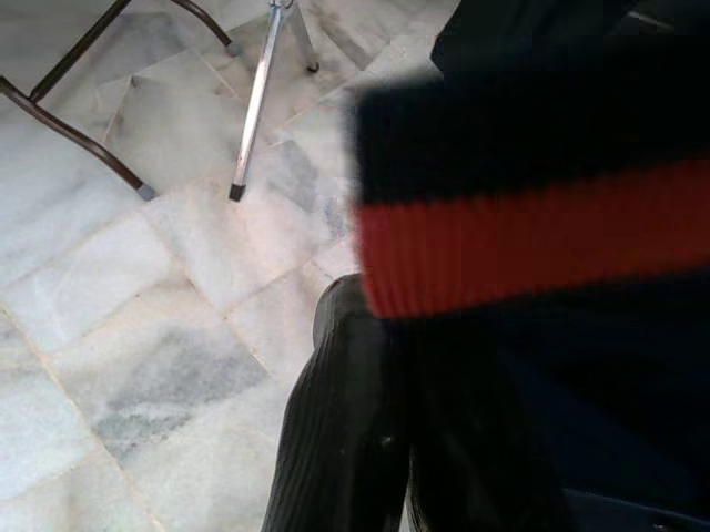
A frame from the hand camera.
**How far is pixel column 176, row 283 to pixel column 318, row 81?
A) 1326 mm B) 275 mm C) 604 mm**
C

**How far is pixel column 242, row 295 away from pixel column 156, row 204?
A) 237 mm B) 476 mm**
A

**How far apart are pixel column 94, row 32 and pixel column 192, row 18 in real space, point to point?
A) 60 mm B) 106 mm C) 186 mm D) 326 mm**
D

**So which is further, pixel column 242, row 295 or pixel column 237, row 28?
A) pixel column 242, row 295 B) pixel column 237, row 28**
B

**Estimate the distance from the camera to pixel column 318, row 81.
A) 2271 mm B) 1070 mm**
B

**Report the depth value at pixel column 176, row 283.
A) 1567 mm B) 759 mm C) 368 mm D) 178 mm**
B

**Which has the larger depth value, pixel column 156, row 204 or pixel column 192, row 18?
A) pixel column 156, row 204 B) pixel column 192, row 18**
B

